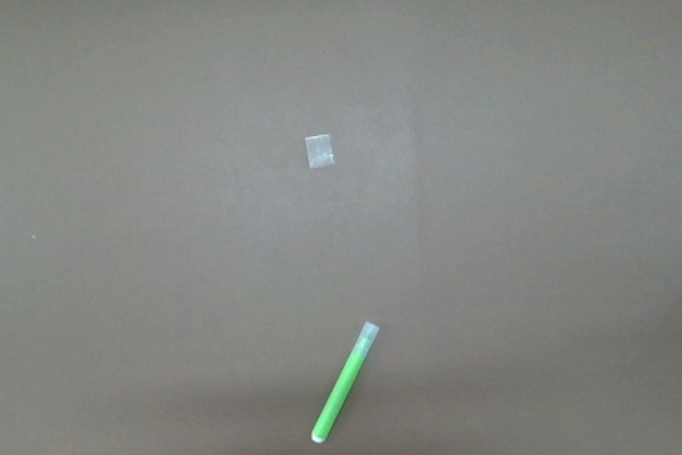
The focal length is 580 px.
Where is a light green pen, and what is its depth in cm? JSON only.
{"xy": [353, 365], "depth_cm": 57.2}
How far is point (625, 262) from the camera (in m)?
0.55
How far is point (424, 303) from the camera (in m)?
0.57
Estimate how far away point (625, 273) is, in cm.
55.4
